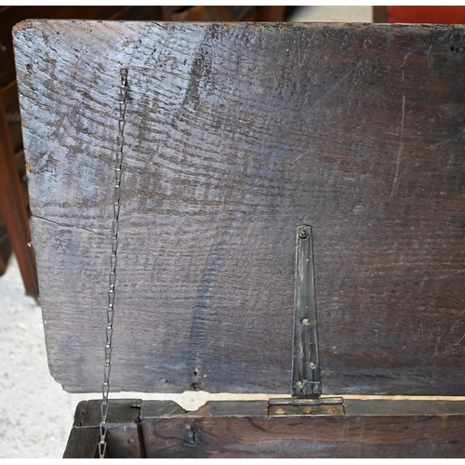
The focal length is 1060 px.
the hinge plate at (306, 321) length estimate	17.2cm
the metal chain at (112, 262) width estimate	0.6cm
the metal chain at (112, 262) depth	102.9cm
